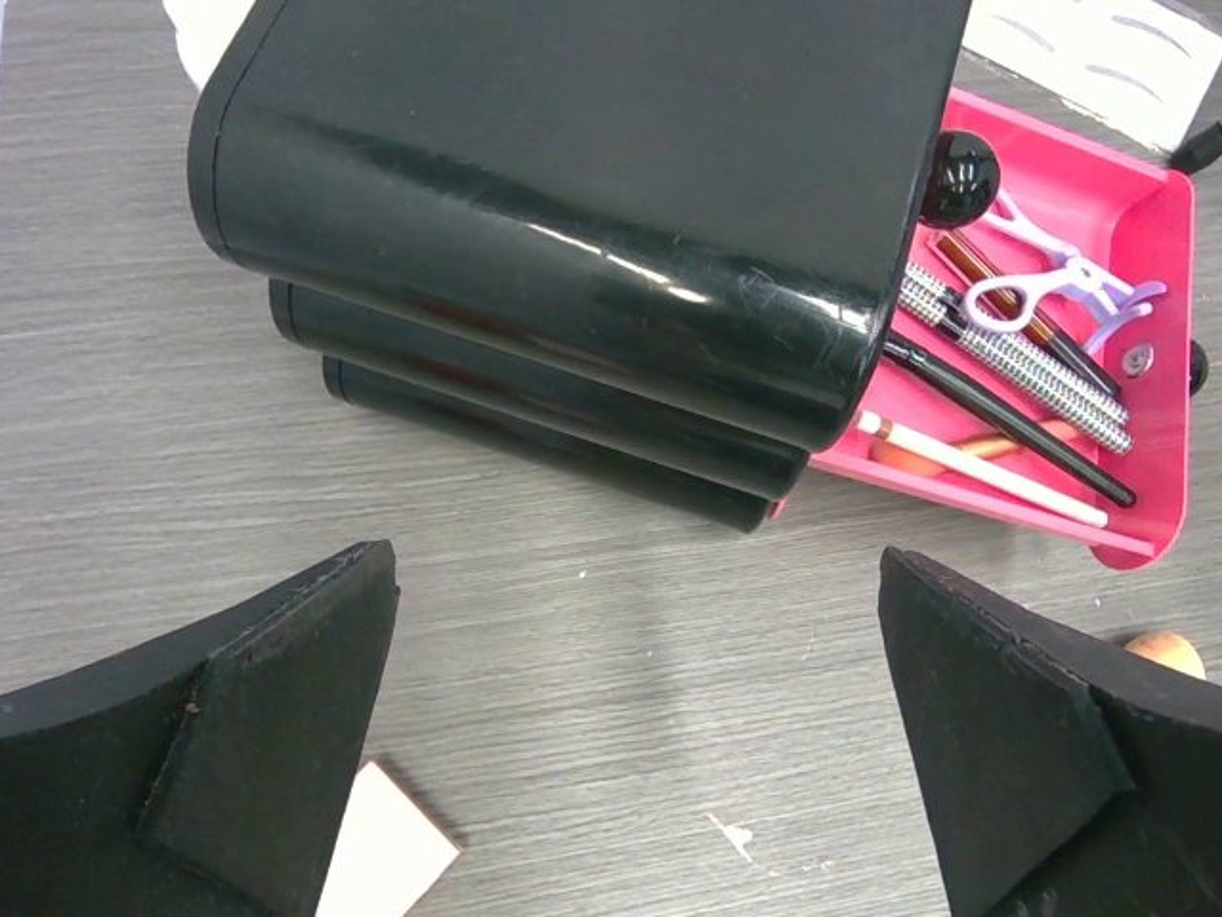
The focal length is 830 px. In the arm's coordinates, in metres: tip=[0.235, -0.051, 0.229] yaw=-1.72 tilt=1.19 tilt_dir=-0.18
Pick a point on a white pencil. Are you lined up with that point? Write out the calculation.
White pencil: pixel (904, 438)
Going straight down, the gripper lands at: (609, 665)
Gap right in the image ≈ 0.106 m
Gap up in the image ≈ 0.075 m
Image right, in the arm's axes = (cos(yaw), sin(yaw)) = (cos(-1.72), sin(-1.72)) = (-0.149, -0.989)
Image up, in the arm's axes = (-sin(yaw), cos(yaw)) = (0.989, -0.149)
Move = gap right · image right + gap up · image up = 0.106 · (-0.149, -0.989) + 0.075 · (0.989, -0.149) = (0.058, -0.116) m
New position = tip + move = (0.235, -0.051) + (0.058, -0.116) = (0.293, -0.167) m
Length of the move = √(0.058² + (-0.116)²) = 0.130 m
Lined up (within 0.02 m)? 0.130 ≥ 0.02, so no
